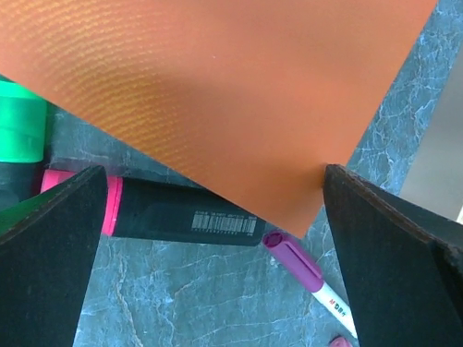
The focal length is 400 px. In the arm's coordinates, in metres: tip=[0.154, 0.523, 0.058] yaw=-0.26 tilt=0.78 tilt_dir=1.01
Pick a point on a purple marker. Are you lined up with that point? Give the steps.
Purple marker: pixel (279, 241)
Spot straight below the gripper: (214, 171)
Gap right in the picture ≈ 0.045 m
Gap up in the picture ≈ -0.050 m
Picture right, in the arm's axes = (cos(yaw), sin(yaw)) = (cos(-0.26), sin(-0.26)) = (0.966, -0.257)
Picture up, in the arm's axes = (-sin(yaw), cos(yaw)) = (0.257, 0.966)
Move = gap right × picture right + gap up × picture up = 0.045 × (0.966, -0.257) + (-0.050) × (0.257, 0.966) = (0.031, -0.060) m
Goal = tip + move = (0.154, 0.523) + (0.031, -0.060) = (0.185, 0.463) m
Distance to move = √(0.031² + (-0.060)²) = 0.068 m
Lined up (within 0.02 m)? 0.068 ≥ 0.02, so no
